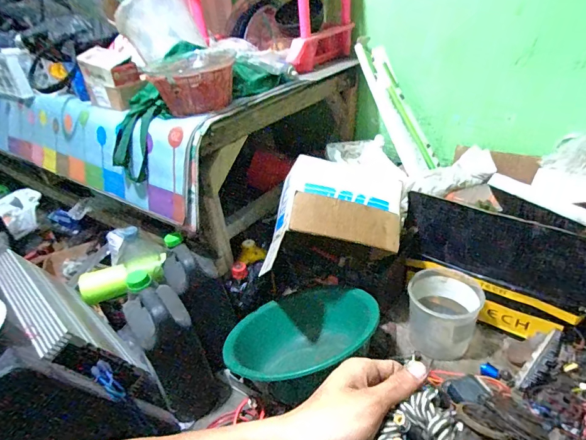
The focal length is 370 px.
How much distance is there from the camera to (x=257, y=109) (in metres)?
0.895

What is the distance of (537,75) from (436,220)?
1.574 ft

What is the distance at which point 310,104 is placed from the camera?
1.092 meters

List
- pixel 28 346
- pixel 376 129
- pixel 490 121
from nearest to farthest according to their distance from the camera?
1. pixel 28 346
2. pixel 490 121
3. pixel 376 129

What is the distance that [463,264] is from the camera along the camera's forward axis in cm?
94.8

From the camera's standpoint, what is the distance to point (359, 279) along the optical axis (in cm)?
102.0

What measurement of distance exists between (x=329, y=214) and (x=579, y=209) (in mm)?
495

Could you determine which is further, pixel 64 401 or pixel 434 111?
pixel 434 111

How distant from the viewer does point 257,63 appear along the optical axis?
0.923m

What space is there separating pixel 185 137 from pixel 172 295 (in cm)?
34.4

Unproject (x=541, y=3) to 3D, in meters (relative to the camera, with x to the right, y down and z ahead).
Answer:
(0.616, -0.537, 0.913)

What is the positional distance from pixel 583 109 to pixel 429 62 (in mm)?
426

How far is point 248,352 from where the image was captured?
92.8cm

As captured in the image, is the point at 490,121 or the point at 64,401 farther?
the point at 490,121

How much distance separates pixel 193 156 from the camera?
790mm

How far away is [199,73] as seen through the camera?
753 mm

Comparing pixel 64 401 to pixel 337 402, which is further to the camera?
pixel 64 401

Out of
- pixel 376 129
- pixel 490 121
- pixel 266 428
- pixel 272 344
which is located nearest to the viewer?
pixel 266 428

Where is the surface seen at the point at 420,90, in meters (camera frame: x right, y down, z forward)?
(0.411, -0.415, 1.183)

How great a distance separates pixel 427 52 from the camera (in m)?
1.122

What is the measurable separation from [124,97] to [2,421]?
73.6cm

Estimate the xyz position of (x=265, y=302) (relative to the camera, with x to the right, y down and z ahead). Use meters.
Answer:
(-0.077, 0.225, 1.009)

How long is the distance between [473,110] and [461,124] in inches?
2.01
